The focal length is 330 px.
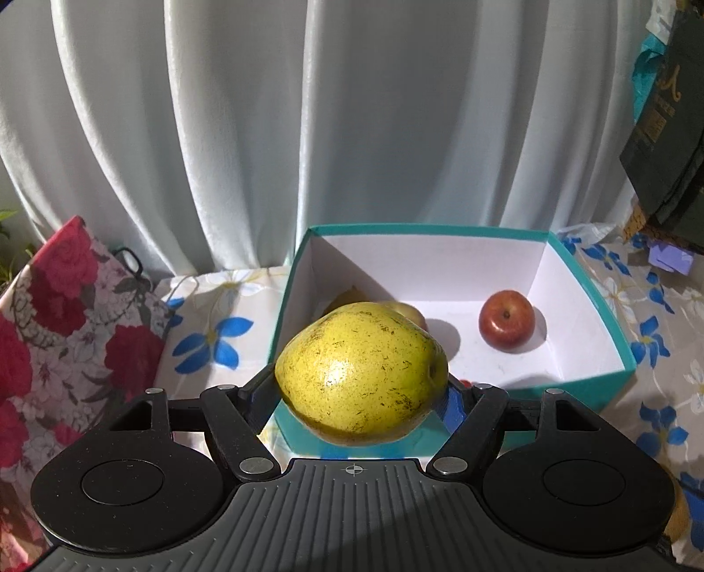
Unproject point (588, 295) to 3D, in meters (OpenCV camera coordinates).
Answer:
(0.233, 0.004, 0.263)

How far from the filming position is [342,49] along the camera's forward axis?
11.42 inches

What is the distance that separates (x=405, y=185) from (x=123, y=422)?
44.6 cm

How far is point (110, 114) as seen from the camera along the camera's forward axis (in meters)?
0.272

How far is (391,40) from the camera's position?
0.301 metres

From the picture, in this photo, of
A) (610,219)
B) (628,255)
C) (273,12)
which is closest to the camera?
(273,12)

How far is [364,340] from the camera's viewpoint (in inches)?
4.21

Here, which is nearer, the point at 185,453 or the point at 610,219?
the point at 185,453

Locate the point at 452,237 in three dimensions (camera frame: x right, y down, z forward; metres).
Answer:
(0.110, -0.058, 0.348)

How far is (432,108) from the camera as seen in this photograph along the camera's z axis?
37.9cm

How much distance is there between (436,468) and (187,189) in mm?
443

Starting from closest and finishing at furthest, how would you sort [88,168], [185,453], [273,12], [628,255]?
1. [185,453]
2. [273,12]
3. [88,168]
4. [628,255]

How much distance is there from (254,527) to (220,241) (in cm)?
43.5

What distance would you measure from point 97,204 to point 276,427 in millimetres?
412

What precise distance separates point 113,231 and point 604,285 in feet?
2.563

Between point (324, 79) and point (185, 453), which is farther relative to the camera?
point (324, 79)

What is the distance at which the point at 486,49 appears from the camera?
0.323 metres

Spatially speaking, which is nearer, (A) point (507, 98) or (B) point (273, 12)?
(B) point (273, 12)

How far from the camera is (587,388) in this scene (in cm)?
18.8

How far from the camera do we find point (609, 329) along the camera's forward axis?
0.226 meters

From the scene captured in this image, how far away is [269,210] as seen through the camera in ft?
1.370

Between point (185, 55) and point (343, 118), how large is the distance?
201 millimetres

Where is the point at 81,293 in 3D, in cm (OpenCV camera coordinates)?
(-28.6, 0.3, 26.1)
